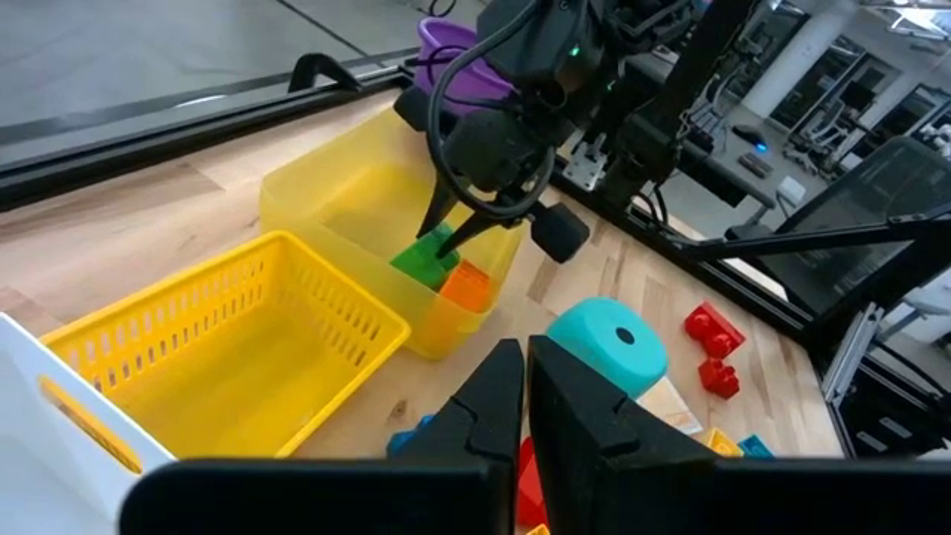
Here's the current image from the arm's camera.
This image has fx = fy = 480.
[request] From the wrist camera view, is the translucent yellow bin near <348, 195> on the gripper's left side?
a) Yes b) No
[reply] a)
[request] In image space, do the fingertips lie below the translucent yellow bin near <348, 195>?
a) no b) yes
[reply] b)
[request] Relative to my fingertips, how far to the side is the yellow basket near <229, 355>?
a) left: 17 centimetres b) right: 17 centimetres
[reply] a)
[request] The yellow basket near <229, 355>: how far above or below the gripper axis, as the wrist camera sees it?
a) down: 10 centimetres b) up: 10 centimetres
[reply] a)
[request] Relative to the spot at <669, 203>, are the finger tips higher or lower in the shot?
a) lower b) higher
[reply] a)
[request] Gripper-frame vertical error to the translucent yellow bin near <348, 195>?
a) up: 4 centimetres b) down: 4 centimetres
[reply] b)
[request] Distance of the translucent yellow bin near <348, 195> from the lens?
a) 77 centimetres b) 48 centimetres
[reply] b)
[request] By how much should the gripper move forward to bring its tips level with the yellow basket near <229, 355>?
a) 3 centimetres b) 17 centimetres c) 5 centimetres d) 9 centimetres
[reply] b)
